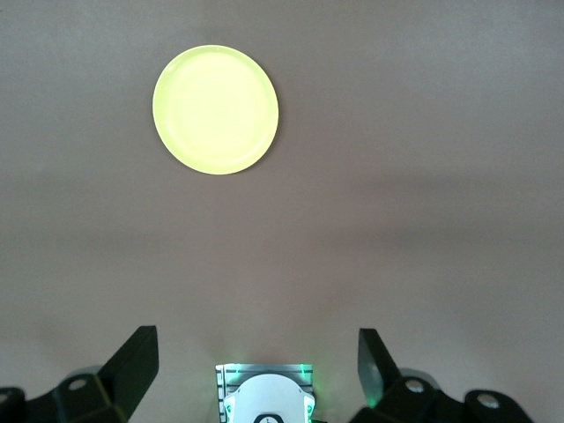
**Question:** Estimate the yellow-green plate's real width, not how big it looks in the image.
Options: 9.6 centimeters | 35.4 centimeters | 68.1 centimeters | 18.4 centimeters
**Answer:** 18.4 centimeters

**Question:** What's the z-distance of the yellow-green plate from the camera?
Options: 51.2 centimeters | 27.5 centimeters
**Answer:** 51.2 centimeters

